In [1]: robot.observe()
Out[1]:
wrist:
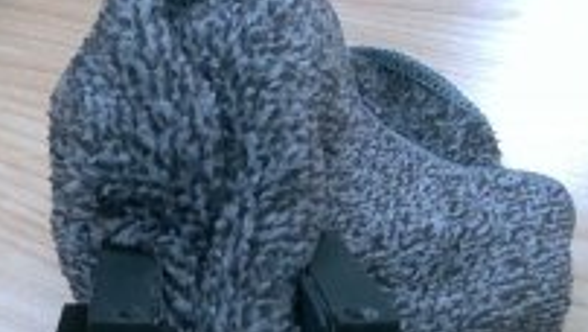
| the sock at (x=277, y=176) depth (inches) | 3.3 |
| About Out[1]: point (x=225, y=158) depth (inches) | 3.4 |
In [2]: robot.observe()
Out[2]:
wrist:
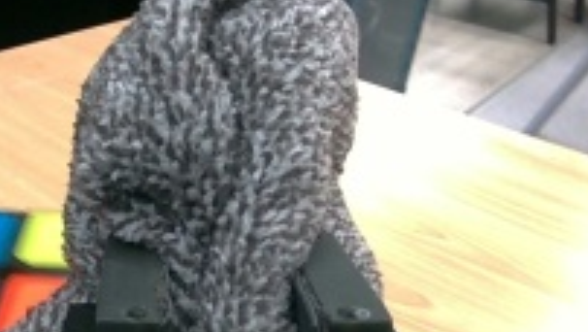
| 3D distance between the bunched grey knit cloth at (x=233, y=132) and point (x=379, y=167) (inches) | 14.2 |
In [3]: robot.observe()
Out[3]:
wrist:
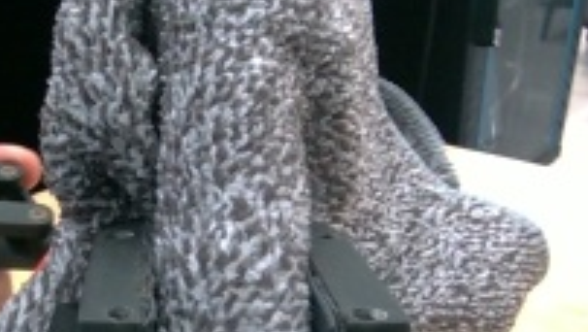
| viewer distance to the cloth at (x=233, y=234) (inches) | 3.2 |
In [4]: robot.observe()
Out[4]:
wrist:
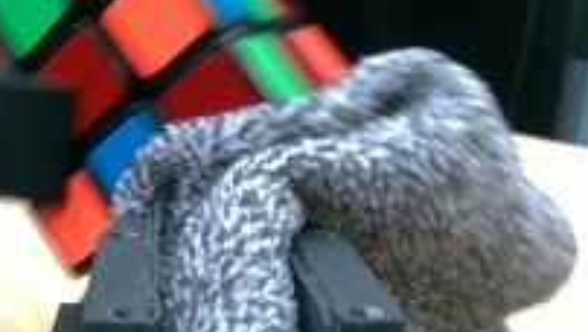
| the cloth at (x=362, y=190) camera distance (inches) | 3.8 |
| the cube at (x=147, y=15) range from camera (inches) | 4.1 |
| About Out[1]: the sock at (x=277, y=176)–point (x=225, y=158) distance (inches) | 0.3 |
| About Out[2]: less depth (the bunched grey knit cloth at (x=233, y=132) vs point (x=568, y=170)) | bunched grey knit cloth at (x=233, y=132) |
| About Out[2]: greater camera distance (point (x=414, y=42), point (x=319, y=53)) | point (x=414, y=42) |
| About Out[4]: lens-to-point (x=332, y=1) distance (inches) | 59.5 |
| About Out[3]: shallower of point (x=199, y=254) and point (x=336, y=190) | point (x=199, y=254) |
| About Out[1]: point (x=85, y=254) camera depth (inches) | 3.4 |
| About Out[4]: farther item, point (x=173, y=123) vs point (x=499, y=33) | point (x=499, y=33) |
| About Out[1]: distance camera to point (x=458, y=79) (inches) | 9.4 |
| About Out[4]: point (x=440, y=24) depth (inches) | 56.5 |
